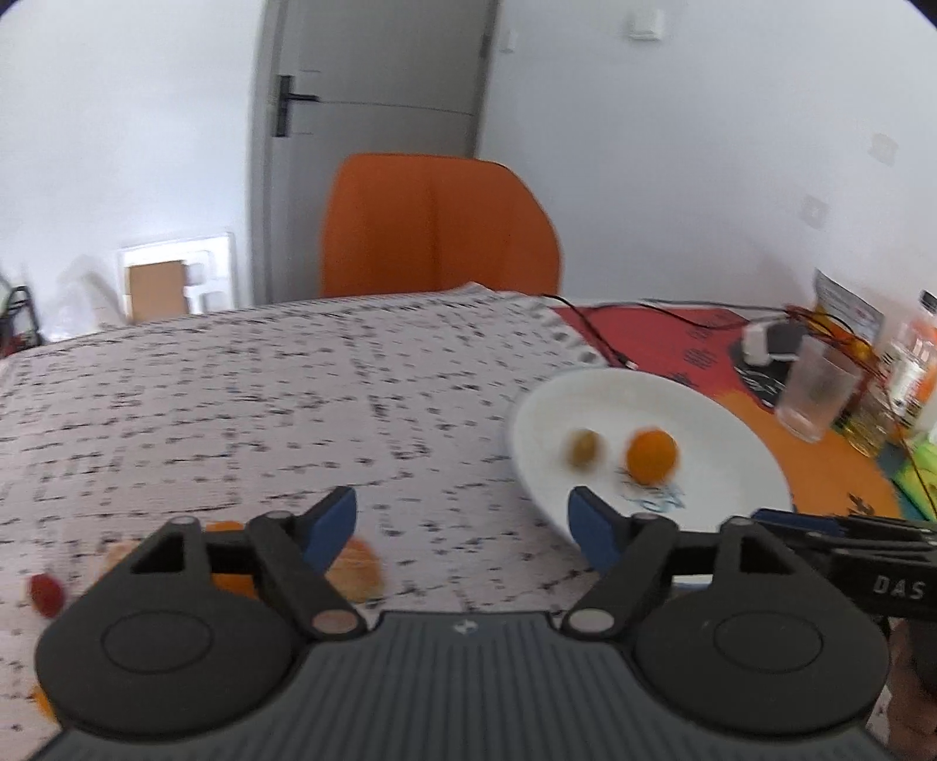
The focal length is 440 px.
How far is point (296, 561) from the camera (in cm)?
7.6
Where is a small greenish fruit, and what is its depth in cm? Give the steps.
Location: (584, 448)
Edges: (576, 470), (590, 431)
Size in pixels = √((590 − 576)² + (470 − 431)²) = 41 px
Actual size ≈ 2.7 cm
Depth = focal length × actual size ÷ size in pixels = 440 × 2.7 ÷ 41 = 29.0 cm
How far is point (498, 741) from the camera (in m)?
0.037
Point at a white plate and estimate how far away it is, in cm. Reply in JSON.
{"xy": [731, 480], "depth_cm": 27.8}
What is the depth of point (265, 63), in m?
1.057
